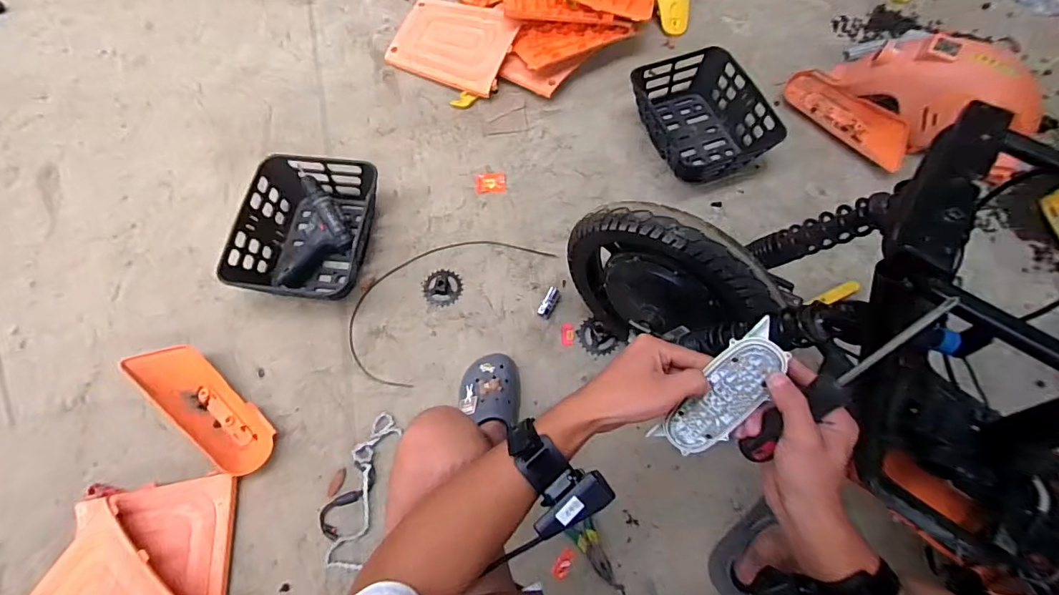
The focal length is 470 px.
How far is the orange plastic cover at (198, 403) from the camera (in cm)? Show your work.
Opposite edges: (148, 352), (263, 466)
True size ≈ 31.2 cm
Apparent size = √((263 − 148)² + (466 − 352)²) = 162 px
Distance from the camera = focal length × true size / apparent size = 470 × 31.2 / 162 = 90.5 cm
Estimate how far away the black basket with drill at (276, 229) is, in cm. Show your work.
Opposite edges: (231, 227), (373, 226)
True size ≈ 30.9 cm
Apparent size = √((373 − 231)² + (227 − 226)²) = 142 px
Distance from the camera = focal length × true size / apparent size = 470 × 30.9 / 142 = 102.3 cm
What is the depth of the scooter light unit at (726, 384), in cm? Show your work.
Opposite edges: (649, 436), (769, 316)
True size ≈ 15.1 cm
Apparent size = √((769 − 649)² + (436 − 316)²) = 170 px
Distance from the camera = focal length × true size / apparent size = 470 × 15.1 / 170 = 41.7 cm
